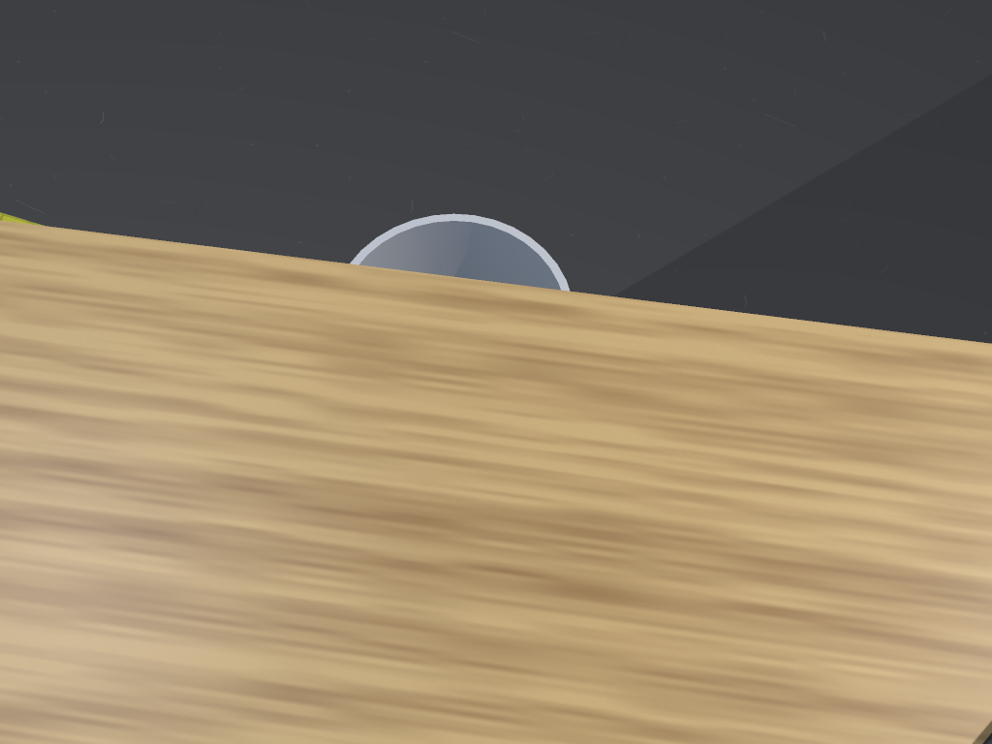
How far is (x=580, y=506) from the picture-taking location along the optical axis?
0.284 metres

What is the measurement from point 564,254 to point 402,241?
2.821ft

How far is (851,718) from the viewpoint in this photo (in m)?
0.264

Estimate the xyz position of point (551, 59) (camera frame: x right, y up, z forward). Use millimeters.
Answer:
(59, 330, 1460)

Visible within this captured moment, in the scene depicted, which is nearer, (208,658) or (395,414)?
(208,658)

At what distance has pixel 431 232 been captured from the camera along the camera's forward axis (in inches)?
19.77

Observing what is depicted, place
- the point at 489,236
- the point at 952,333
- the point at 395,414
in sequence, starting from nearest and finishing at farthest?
the point at 395,414 < the point at 489,236 < the point at 952,333

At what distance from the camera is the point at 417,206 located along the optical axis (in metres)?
1.378

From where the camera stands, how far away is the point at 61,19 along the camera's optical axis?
58.64 inches

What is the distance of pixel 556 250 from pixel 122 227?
1.411 ft

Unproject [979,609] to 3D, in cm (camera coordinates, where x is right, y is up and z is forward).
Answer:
(9.5, -4.7, 27.3)

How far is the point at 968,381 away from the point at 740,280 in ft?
3.459

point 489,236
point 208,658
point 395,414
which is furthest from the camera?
point 489,236

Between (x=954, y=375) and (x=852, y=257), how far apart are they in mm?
1087

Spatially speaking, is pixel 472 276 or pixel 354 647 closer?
pixel 354 647

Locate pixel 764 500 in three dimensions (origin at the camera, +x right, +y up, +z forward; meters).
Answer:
(0.055, -0.026, 0.284)

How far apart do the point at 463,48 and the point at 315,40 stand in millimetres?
159

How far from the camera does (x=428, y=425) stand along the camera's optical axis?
0.958 ft

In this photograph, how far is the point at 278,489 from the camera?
11.25 inches

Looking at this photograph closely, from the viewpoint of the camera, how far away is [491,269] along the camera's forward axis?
0.517 meters

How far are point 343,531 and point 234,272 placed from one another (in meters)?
0.067

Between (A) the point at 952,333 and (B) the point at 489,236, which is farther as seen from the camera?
(A) the point at 952,333

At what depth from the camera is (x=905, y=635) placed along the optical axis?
27.1cm
